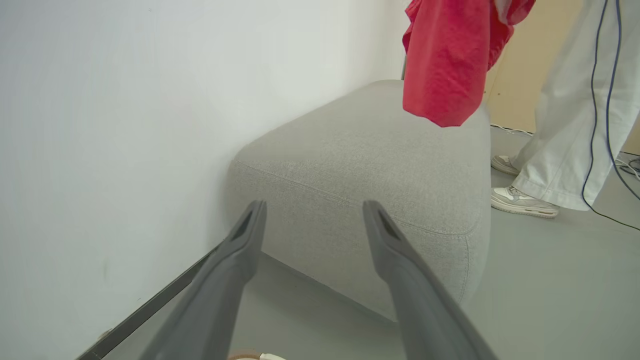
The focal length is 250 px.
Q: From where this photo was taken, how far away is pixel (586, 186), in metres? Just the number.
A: 0.748
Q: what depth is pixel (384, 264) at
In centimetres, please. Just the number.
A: 8.0
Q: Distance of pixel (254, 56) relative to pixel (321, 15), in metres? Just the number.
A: 0.296
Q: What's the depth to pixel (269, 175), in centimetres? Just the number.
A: 48.6
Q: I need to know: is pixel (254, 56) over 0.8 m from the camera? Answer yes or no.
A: No
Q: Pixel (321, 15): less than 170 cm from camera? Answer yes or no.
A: Yes
